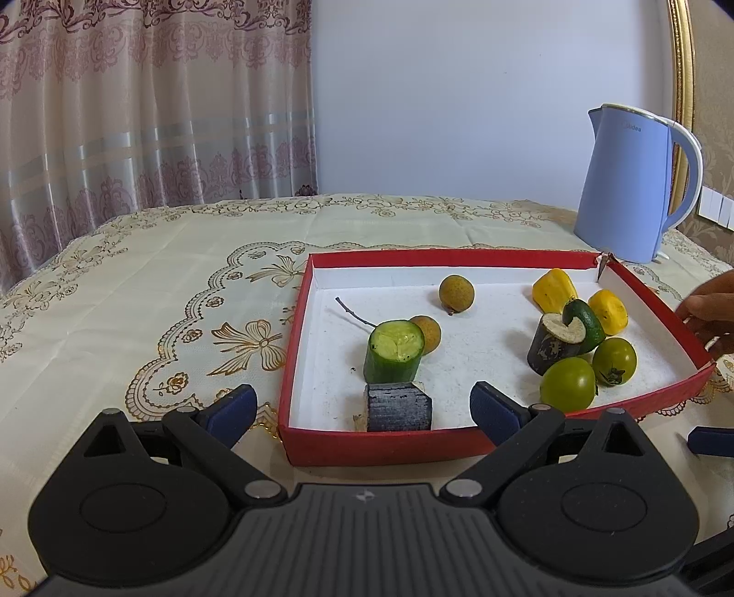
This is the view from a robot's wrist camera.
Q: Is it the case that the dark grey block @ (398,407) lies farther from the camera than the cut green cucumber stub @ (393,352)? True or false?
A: False
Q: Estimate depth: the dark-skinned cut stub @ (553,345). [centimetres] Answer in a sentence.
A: The range from the camera to the dark-skinned cut stub @ (553,345) is 19.5 cm.
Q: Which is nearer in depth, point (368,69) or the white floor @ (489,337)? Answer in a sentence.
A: Measured from the camera, the closer of point (368,69) and the white floor @ (489,337) is the white floor @ (489,337).
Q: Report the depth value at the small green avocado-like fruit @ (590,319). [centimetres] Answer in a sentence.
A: Seen from the camera, the small green avocado-like fruit @ (590,319) lies at a depth of 20.6 cm.
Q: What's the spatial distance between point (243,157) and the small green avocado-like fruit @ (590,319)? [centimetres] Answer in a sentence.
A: As the crow flies, point (243,157) to the small green avocado-like fruit @ (590,319) is 108.8 cm.
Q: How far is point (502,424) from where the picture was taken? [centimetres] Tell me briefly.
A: Looking through the camera, point (502,424) is about 11.2 cm away.
